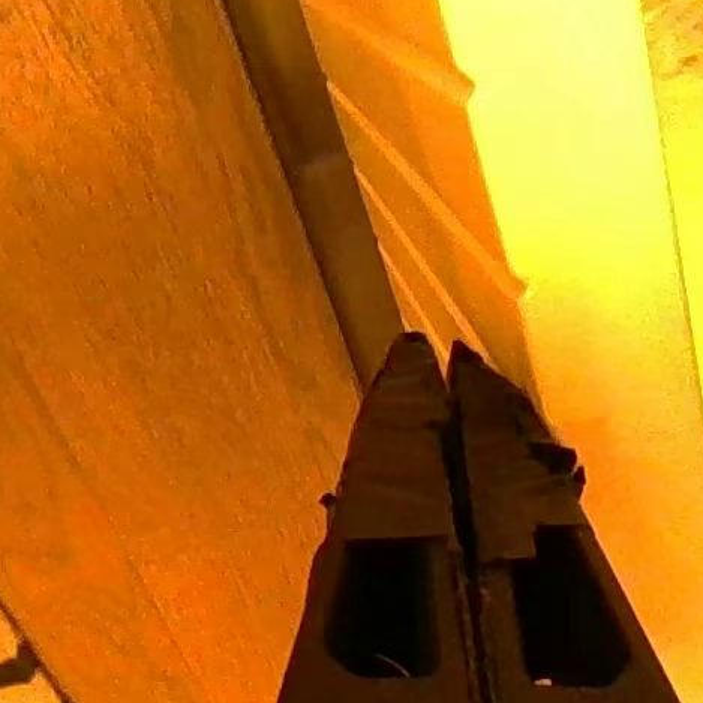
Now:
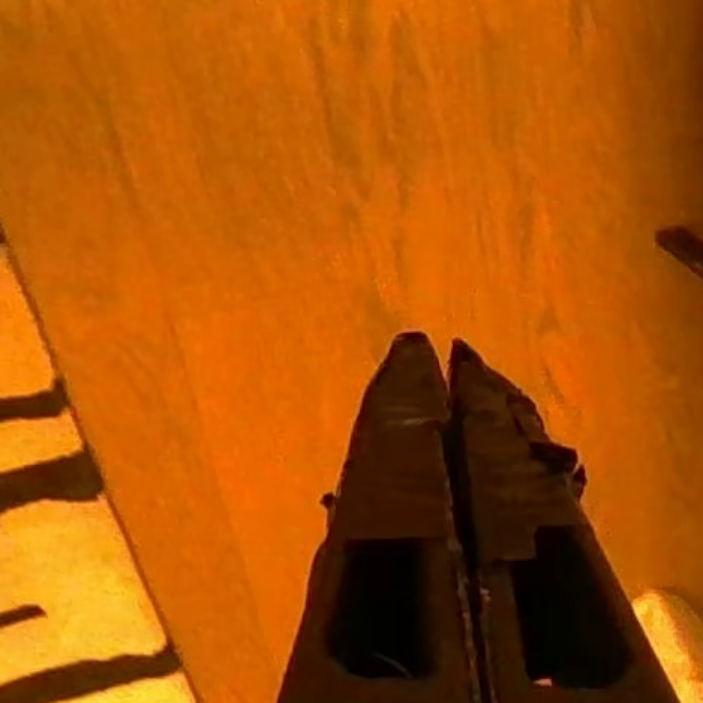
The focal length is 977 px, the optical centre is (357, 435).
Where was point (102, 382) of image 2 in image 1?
[71, 639]
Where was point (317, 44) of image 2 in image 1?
[248, 271]
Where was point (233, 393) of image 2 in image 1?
[216, 628]
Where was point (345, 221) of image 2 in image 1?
[312, 443]
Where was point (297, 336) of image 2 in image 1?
[277, 564]
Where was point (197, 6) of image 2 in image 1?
[106, 255]
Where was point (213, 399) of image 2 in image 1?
[196, 637]
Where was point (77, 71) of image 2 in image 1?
out of view
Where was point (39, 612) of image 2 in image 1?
out of view
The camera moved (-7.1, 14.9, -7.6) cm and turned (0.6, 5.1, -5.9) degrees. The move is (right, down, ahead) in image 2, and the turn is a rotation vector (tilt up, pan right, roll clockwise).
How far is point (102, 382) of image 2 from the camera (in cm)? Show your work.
Match in image 1: (71, 639)
Lens distortion: small
Without the rotation = (71, 639) rotated by (-0.6, -5.1, 5.9) degrees = (-48, 620)
Parallax in y = 620 - 382 = 238 px
Pixels from centre = 620 - 435 = 185 px
Depth = (focal length · move down - pixels from centre · move ahead) / parallax = (977 · 14.9 - 185 · (-7.6)) / 238 = (14557.3 - (-1406)) / 238 = 15963.3 / 238 = 67.1 cm
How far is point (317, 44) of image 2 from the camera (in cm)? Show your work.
Match in image 1: (248, 271)
Lens distortion: small
Without the rotation = (248, 271) rotated by (-0.6, -5.1, 5.9) degrees = (177, 264)
Parallax in y = 264 - 44 = 220 px
Pixels from centre = 264 - 435 = -171 px
Depth = (focal length · move down - pixels from centre · move ahead) / parallax = (977 · 14.9 - (-171) · (-7.6)) / 220 = (14557.3 - 1299.6) / 220 = 13257.7 / 220 = 60.3 cm
